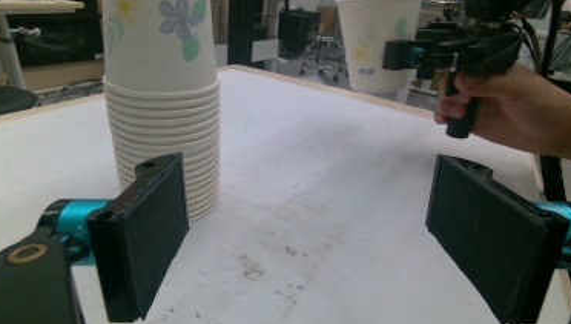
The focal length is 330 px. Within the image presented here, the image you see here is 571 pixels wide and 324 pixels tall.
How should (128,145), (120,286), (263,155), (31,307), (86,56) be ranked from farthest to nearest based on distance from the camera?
(86,56)
(263,155)
(128,145)
(120,286)
(31,307)

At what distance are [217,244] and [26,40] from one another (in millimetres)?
2591

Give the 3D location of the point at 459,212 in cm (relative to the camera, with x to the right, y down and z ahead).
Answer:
(4.7, 1.4, 9.1)

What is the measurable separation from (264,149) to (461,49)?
20.0cm

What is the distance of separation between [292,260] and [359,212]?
82mm

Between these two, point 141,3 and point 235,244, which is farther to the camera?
point 235,244

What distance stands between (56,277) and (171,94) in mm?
149

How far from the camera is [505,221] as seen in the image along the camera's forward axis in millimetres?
74

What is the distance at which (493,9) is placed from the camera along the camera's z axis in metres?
0.292

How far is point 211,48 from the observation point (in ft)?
0.669

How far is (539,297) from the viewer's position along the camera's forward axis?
6.9cm

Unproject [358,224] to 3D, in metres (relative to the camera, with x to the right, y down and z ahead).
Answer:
(0.056, 0.048, 0.256)

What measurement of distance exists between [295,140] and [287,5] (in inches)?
139.84

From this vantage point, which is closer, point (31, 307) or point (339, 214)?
point (31, 307)

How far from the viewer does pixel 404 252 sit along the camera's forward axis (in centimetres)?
23.4

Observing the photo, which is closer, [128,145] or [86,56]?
[128,145]

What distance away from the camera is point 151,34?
17.6 centimetres

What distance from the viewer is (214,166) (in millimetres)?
239

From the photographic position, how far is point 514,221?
71 millimetres

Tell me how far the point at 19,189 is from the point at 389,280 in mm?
276

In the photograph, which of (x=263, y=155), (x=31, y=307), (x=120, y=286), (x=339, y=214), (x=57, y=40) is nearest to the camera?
(x=31, y=307)

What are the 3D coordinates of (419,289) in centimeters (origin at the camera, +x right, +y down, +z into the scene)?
(8.3, 7.9, 20.5)

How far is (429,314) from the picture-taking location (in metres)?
0.189
